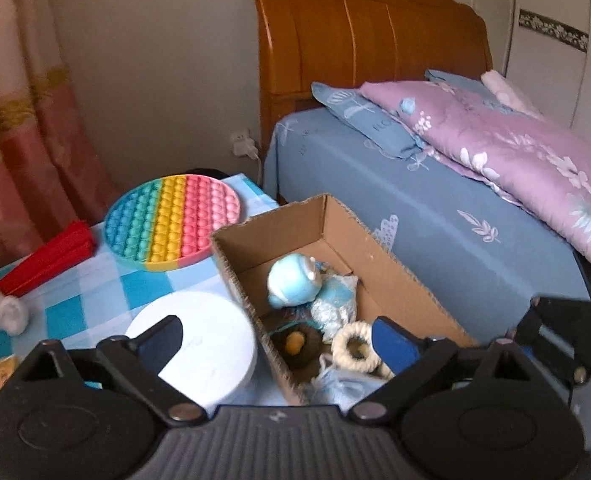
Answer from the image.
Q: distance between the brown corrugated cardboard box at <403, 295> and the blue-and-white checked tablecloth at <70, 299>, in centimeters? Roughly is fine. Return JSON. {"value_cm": 36}
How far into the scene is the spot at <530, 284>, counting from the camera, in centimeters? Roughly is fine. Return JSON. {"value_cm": 49}
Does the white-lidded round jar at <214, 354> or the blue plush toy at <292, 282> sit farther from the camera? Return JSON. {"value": "blue plush toy"}
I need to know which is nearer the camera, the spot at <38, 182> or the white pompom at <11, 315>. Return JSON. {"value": "white pompom at <11, 315>"}
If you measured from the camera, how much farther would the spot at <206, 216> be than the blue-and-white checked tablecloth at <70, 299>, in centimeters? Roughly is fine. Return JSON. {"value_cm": 11}
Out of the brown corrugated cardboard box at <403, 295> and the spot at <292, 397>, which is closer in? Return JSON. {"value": "spot at <292, 397>"}
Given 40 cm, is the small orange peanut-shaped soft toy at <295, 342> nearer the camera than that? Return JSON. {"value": true}
